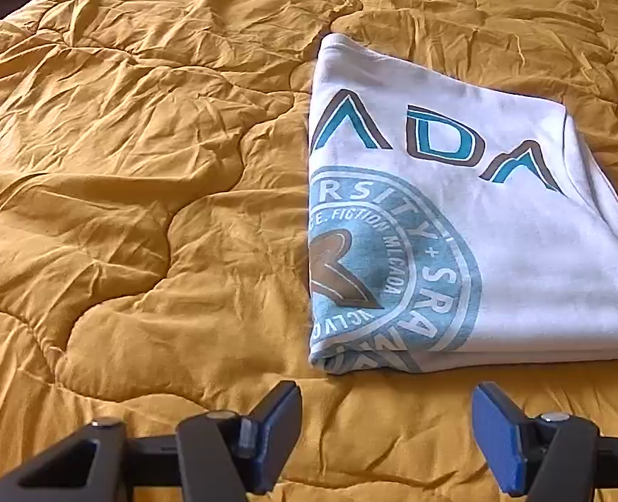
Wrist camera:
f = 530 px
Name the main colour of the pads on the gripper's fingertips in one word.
Blue
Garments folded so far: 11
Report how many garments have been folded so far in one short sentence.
So far, 11 garments have been folded.
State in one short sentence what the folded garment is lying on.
The folded garment is lying on a quilted cover.
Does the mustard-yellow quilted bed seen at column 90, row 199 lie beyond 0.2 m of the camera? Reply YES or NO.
YES
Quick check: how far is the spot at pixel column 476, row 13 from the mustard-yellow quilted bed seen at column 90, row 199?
0.546 m
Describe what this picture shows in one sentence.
A folded white garment with a teal and brown printed design lies on a mustard-yellow quilted cover, with two gripper fingers at the bottom of the view.
